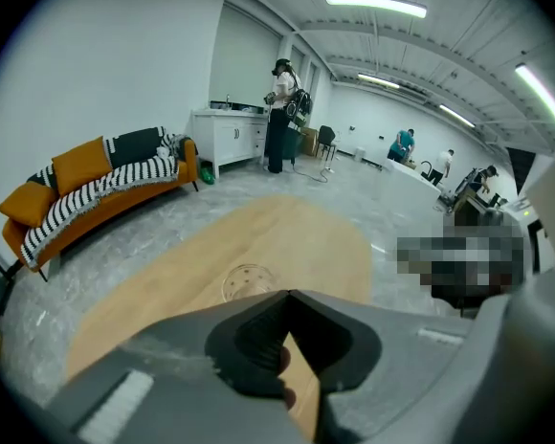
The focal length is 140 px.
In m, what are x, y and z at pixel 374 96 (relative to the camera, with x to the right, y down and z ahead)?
(3.050, -4.011, 3.098)

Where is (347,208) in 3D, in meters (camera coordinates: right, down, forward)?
(0.825, -0.161, 1.579)

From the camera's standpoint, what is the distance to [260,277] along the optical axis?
32.4cm

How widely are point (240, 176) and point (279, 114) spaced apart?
3.060 feet

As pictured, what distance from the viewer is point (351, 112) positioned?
3.758 meters

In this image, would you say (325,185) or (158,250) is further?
(325,185)

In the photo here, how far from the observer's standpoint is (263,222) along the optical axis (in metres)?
0.476

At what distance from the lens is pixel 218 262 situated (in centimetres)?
33.7

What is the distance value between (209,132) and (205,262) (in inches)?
64.30

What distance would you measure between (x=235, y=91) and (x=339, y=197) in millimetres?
2283

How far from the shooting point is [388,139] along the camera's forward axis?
3.582 metres

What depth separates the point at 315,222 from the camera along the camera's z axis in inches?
20.22

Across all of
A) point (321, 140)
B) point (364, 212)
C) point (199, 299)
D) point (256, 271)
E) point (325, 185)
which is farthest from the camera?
point (321, 140)

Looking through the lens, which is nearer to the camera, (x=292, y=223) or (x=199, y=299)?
(x=199, y=299)

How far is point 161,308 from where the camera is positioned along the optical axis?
226 mm

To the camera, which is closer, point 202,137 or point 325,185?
point 202,137

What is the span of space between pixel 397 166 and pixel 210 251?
8.049 feet

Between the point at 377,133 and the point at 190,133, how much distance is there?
5221 mm

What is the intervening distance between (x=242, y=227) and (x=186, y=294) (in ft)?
0.798

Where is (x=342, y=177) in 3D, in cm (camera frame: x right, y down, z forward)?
(119.0, -82.2, 244.7)

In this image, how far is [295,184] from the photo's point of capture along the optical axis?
6.115ft

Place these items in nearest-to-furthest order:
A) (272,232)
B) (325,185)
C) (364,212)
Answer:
(272,232) < (364,212) < (325,185)

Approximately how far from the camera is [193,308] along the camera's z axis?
0.245m
